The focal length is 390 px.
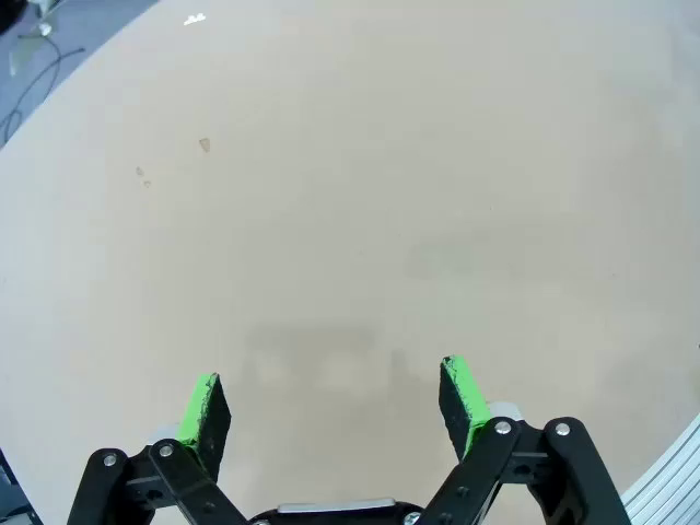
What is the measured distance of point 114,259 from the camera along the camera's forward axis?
10.60 inches

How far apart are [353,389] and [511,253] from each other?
0.450 feet

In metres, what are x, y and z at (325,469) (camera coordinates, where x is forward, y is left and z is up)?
(0.242, 0.022, -0.124)

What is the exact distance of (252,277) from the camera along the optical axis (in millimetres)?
260

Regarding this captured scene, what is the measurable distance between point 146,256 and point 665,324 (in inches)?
15.53

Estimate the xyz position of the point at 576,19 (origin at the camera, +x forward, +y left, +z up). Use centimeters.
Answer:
(26.2, -19.9, 23.9)

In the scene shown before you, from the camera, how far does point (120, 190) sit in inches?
10.86

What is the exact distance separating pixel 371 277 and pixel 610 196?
0.617ft

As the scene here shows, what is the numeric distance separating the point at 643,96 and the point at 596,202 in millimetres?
128

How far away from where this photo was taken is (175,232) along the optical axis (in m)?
0.268

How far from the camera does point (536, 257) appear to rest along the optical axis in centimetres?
24.7

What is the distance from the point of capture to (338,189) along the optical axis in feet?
0.861

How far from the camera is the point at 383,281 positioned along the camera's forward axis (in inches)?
9.98

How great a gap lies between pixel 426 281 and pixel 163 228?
0.194 meters

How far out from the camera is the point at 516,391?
23.9cm

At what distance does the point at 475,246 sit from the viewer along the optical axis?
0.251 meters

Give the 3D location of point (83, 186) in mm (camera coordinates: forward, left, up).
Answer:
(279, 239, 84)

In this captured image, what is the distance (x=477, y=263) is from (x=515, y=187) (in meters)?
0.061
